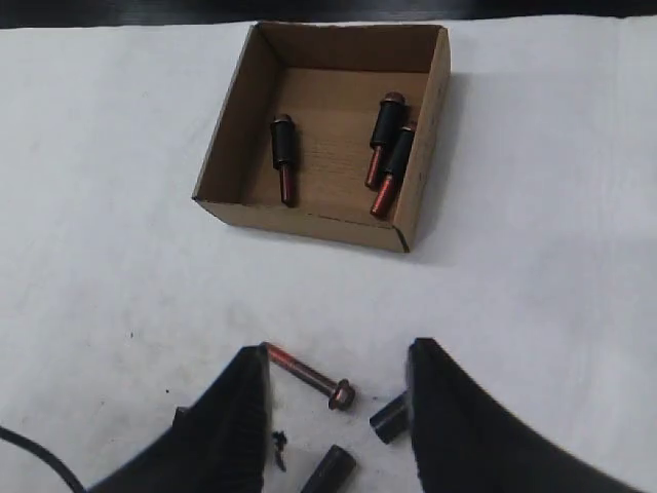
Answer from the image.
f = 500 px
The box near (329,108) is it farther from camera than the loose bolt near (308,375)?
Yes

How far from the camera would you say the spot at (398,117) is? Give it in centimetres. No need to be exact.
The camera sees the spot at (398,117) at a depth of 38 centimetres.

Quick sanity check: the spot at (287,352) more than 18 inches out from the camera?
No

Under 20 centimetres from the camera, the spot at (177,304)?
No

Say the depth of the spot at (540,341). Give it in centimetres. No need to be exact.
The spot at (540,341) appears at a camera distance of 30 centimetres.

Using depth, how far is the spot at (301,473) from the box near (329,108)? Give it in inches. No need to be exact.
The distance of the spot at (301,473) from the box near (329,108) is about 10 inches.

